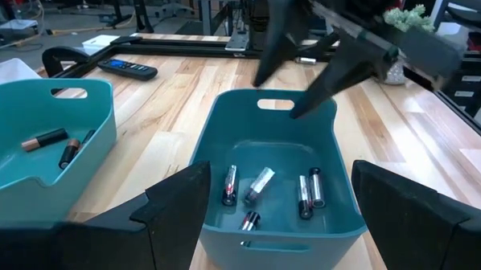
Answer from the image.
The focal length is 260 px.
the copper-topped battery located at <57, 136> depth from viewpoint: 35.1 centimeters
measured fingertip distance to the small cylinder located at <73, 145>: 33.0 centimeters
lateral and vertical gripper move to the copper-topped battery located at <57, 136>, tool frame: left: 28.5 centimeters; down: 7.5 centimeters
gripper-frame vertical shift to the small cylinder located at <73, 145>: down: 7.8 centimeters
